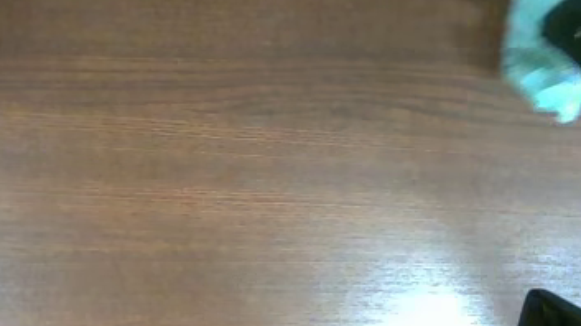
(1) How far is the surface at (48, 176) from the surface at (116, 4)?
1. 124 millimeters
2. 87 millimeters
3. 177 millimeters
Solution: 1. 124 millimeters
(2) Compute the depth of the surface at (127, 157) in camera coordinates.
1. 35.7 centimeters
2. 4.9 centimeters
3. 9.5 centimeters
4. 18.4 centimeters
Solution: 1. 35.7 centimeters
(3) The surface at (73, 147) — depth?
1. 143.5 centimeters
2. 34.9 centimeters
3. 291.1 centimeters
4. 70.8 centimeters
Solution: 2. 34.9 centimeters
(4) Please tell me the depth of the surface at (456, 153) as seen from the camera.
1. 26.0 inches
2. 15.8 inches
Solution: 2. 15.8 inches
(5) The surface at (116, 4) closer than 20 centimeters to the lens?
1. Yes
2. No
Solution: 2. No
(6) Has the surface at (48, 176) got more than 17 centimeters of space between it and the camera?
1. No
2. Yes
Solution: 2. Yes
